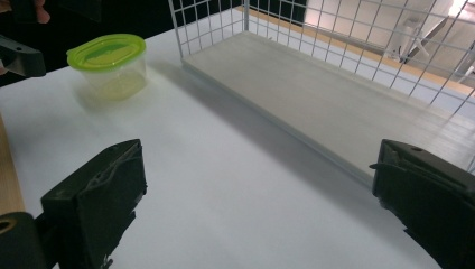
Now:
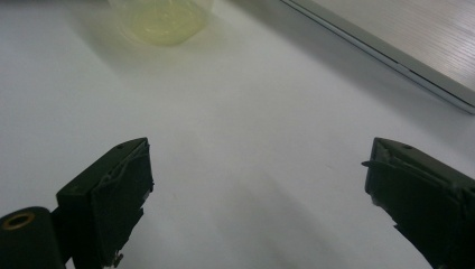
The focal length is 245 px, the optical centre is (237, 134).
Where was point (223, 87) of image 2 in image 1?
[228, 210]
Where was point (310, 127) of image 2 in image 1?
[297, 245]
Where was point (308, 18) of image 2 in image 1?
[295, 139]
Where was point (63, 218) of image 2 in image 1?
on the gripper
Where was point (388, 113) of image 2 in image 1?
[362, 229]
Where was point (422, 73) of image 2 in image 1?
hidden
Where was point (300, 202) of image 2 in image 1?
out of view
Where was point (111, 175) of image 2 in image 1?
on the gripper
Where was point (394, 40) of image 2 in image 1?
[362, 163]
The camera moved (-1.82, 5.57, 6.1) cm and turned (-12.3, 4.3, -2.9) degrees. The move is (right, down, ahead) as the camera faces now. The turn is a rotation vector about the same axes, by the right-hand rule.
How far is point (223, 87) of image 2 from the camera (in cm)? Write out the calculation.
Same point in image 1: (228, 210)
Lens distortion: small
Corrected for the turn = (228, 210) rotated by (12.3, -4.3, 2.9) degrees = (208, 154)
Disparity in y = 154 − 87 = 67 px
Pixels from centre = 154 − 134 = 20 px
Depth = (focal length × move down − pixels from centre × move ahead) ÷ disparity = (245 × 5.57 − 20 × 6.1) ÷ 67 = (1364.65 − 122) ÷ 67 = 1242.65 ÷ 67 = 18.5 cm
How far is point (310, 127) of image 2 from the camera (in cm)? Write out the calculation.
Same point in image 1: (297, 245)
Lens distortion: small
Corrected for the turn = (297, 245) rotated by (12.3, -4.3, 2.9) degrees = (270, 187)
Disparity in y = 187 − 127 = 60 px
Pixels from centre = 187 − 134 = 53 px
Depth = (focal length × move down − pixels from centre × move ahead) ÷ disparity = (245 × 5.57 − 53 × 6.1) ÷ 60 = (1364.65 − 323.3) ÷ 60 = 1041.35 ÷ 60 = 17.4 cm
